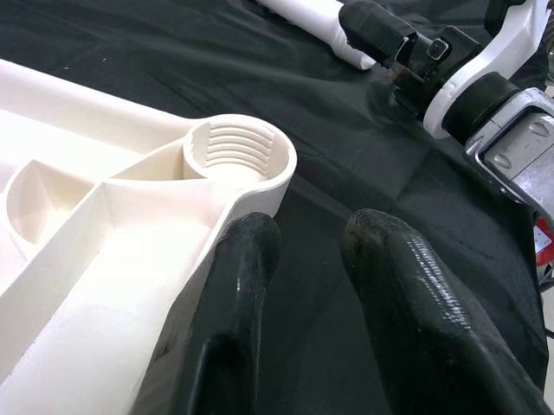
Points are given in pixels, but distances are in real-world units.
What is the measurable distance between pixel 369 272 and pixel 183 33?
0.266 meters

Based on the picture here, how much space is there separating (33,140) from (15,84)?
3.1 centimetres

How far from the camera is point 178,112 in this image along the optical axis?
21.3 centimetres

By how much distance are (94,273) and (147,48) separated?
0.181m

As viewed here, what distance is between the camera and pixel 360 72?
0.303 m

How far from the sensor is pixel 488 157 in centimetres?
20.6

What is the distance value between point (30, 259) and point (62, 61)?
161 mm

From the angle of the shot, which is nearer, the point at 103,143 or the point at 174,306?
the point at 174,306

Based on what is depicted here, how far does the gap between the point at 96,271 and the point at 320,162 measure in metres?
0.135

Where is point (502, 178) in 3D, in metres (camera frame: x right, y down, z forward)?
(0.130, -0.017, 0.203)

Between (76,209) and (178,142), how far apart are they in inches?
2.07

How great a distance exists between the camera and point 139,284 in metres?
0.135

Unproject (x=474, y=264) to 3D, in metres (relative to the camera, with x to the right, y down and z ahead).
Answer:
(0.107, 0.032, 0.192)

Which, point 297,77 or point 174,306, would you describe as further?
point 297,77

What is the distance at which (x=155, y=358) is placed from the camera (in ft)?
0.199

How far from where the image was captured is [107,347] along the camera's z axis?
0.392 feet

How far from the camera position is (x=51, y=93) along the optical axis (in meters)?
0.175

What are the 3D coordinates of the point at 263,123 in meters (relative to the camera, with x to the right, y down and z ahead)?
(-0.008, -0.042, 0.178)

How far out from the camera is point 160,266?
0.458ft

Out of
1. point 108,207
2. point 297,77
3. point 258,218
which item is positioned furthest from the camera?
point 297,77

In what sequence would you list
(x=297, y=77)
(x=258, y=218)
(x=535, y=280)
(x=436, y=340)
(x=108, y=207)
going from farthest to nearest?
(x=297, y=77), (x=535, y=280), (x=108, y=207), (x=258, y=218), (x=436, y=340)

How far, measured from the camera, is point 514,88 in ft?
0.643

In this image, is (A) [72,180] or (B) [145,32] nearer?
(A) [72,180]
